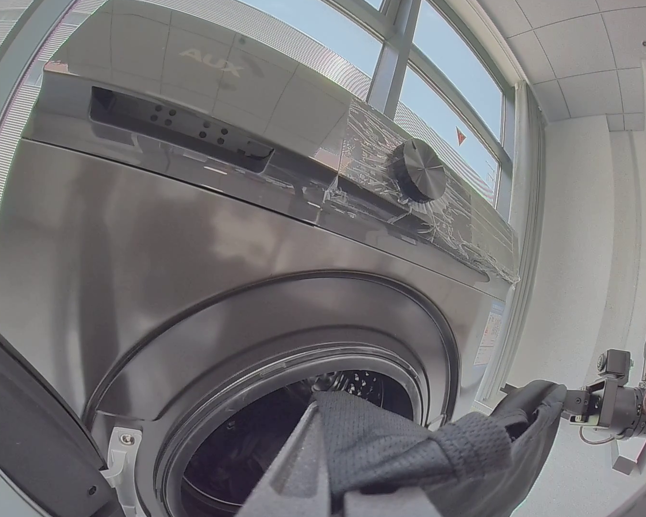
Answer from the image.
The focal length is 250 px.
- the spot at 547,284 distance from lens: 170.2 cm
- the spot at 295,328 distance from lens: 19.1 cm
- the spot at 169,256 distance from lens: 13.7 cm
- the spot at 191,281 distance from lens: 14.6 cm
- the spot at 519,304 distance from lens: 165.6 cm
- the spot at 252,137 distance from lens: 14.4 cm
